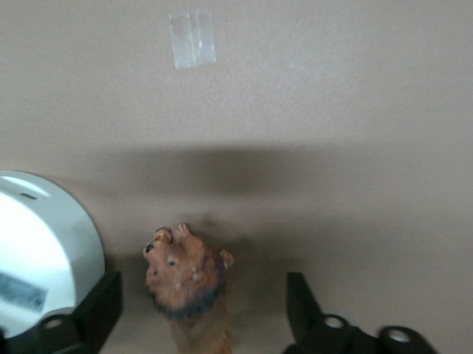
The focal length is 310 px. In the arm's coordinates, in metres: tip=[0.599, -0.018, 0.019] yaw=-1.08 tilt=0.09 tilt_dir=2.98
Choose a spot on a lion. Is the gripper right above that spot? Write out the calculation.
Lion: pixel (187, 286)
Going straight down, the gripper lands at: (204, 281)
Error right in the picture ≈ -0.003 m
Error up in the picture ≈ 0.016 m
Picture right, in the arm's axes = (cos(yaw), sin(yaw)) = (cos(-1.08), sin(-1.08)) = (0.471, -0.882)
Picture up, in the arm's axes = (-sin(yaw), cos(yaw)) = (0.882, 0.471)
Move = error right × picture right + error up × picture up = -0.003 × (0.471, -0.882) + 0.016 × (0.882, 0.471) = (0.013, 0.010) m
Goal = tip + move = (0.599, -0.018) + (0.013, 0.010) = (0.612, -0.008) m
Distance to move = √(0.013² + 0.010²) = 0.016 m
Lined up (within 0.02 m)? 0.016 < 0.02, so yes
